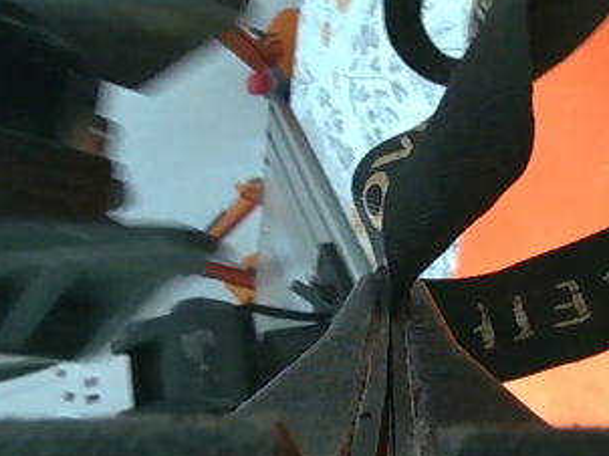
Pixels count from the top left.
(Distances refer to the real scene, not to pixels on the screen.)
Can you estimate how far the spot at pixel column 309, row 374 is from the spot at pixel column 19, row 174?

15.4 cm

From the camera's point of view, is the spot at pixel column 519, row 243 or the spot at pixel column 309, row 374 farther away?

the spot at pixel column 519, row 243

What's the z-distance of the spot at pixel column 105, row 160 from the camera?

24.2 cm

What's the straight distance from the spot at pixel column 105, row 160 over to the spot at pixel column 188, row 360?

26.9 cm

